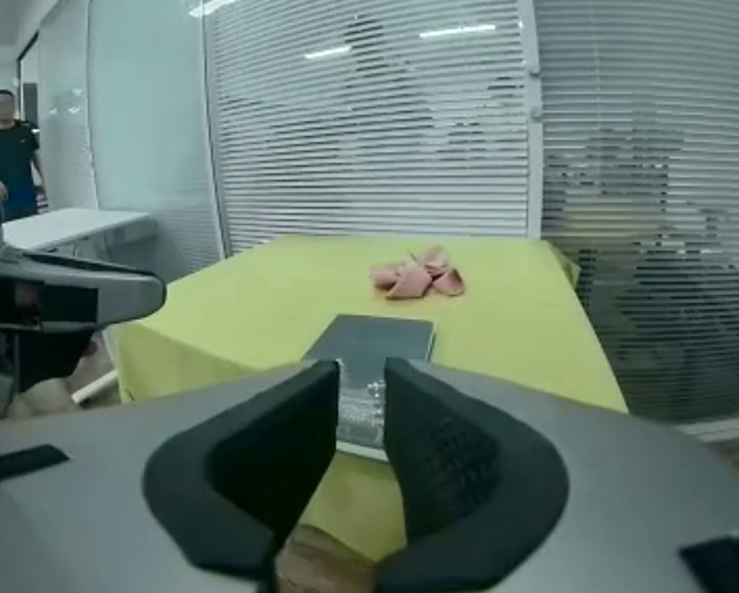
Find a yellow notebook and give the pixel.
I can't spot any yellow notebook.

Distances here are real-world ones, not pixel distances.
How much is the distance from the point at (564, 293) to the point at (472, 117)? Roughly is fine. Tell me briefly.
Roughly 47 centimeters.

The point at (222, 362) to the point at (220, 397), how far? Roughly is fine. Tell me briefly.
About 36 centimeters.

Where in the image do you see a notebook, and how far from the camera (in centimetres)?
(376, 345), 39 centimeters

